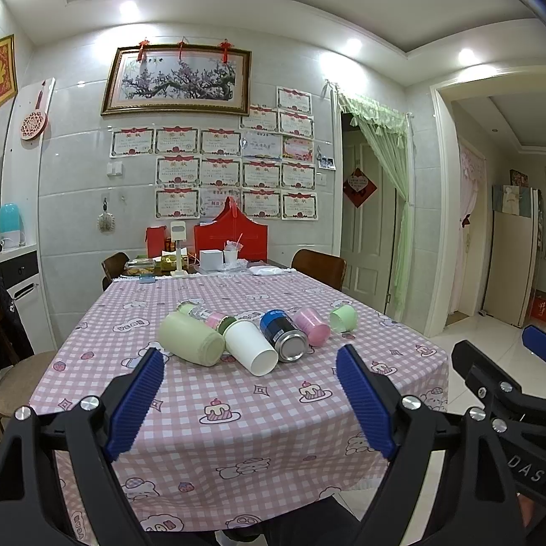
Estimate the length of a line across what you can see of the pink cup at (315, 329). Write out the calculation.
True size ≈ 8.7 cm
Endpoints: (301, 309), (325, 343)
Size in the image = √((325 − 301)² + (343 − 309)²) = 42 px
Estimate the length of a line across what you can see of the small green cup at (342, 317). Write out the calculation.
True size ≈ 6.5 cm
Endpoints: (341, 304), (345, 333)
Size in the image = √((345 − 341)² + (333 − 304)²) = 29 px
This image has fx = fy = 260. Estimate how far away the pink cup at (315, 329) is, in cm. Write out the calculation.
Depth = focal length × true size / size in the image = 260 × 8.7 / 42 = 53.9 cm
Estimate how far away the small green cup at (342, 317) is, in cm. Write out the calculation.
Depth = focal length × true size / size in the image = 260 × 6.5 / 29 = 58.3 cm
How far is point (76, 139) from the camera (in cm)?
119.1
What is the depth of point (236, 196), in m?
1.59
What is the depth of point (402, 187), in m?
1.94
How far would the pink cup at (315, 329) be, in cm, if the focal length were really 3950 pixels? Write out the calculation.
Depth = focal length × true size / size in the image = 3950 × 8.7 / 42 = 818.2 cm
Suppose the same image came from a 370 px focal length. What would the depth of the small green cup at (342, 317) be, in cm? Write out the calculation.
Depth = focal length × true size / size in the image = 370 × 6.5 / 29 = 82.9 cm
